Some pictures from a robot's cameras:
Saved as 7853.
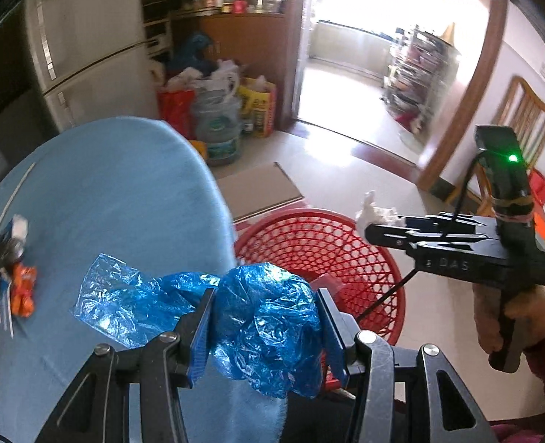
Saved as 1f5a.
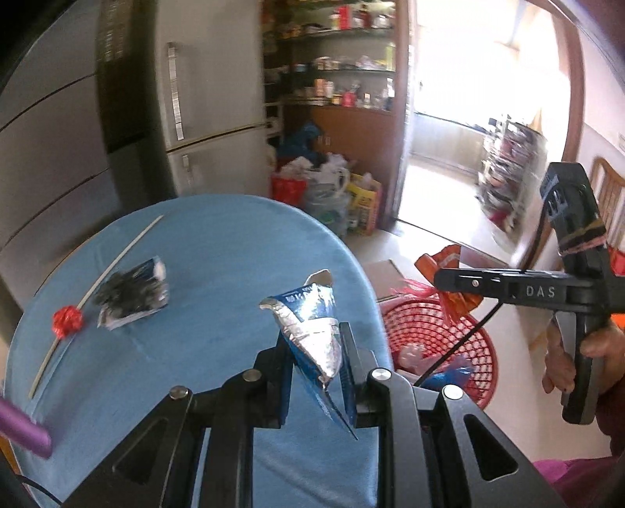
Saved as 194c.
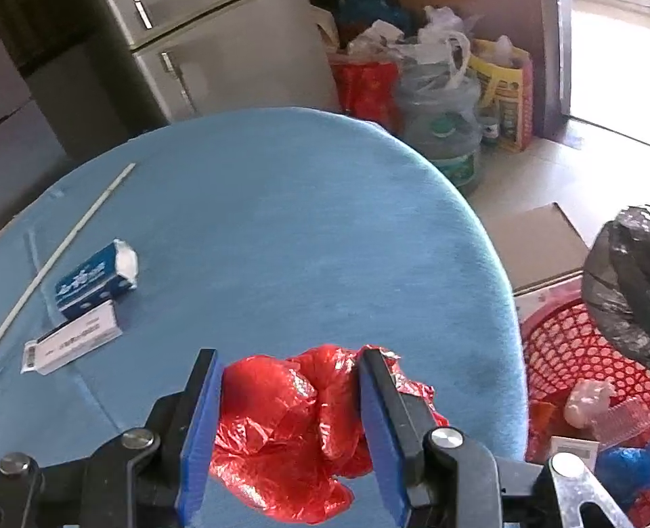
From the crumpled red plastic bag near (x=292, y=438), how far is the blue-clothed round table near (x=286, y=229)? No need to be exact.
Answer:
0.30 m
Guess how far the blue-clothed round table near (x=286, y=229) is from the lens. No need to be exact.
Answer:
0.40 m
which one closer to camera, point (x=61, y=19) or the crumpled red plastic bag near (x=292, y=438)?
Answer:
the crumpled red plastic bag near (x=292, y=438)
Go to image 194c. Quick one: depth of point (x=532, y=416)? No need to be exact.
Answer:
0.34 m
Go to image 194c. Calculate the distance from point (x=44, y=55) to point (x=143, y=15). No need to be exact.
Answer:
0.71 m
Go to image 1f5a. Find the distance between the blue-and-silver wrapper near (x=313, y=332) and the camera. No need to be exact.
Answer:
0.09 m
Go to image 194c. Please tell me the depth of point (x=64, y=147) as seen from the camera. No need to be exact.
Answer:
0.71 m
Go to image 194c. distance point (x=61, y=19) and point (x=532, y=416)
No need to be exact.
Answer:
1.67 m
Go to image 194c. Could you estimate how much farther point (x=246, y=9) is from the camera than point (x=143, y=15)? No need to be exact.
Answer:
0.16 m
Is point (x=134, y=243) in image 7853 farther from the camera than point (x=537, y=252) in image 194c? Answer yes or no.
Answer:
no
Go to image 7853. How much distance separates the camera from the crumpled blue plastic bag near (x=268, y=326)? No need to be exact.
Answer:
0.08 m
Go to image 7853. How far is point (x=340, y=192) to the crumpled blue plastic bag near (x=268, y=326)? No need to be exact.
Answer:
1.15 m
